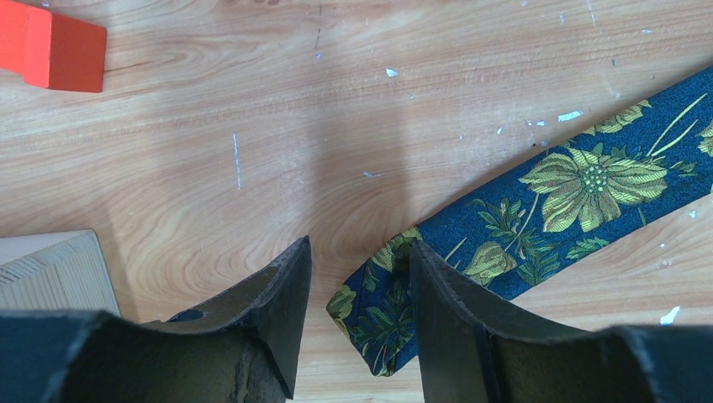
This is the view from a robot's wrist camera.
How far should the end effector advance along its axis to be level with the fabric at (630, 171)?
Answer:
0.014 m.
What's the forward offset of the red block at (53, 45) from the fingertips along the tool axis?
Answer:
0.036 m.
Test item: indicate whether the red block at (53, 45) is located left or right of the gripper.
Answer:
Left.
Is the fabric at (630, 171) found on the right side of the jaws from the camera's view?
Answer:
Yes.
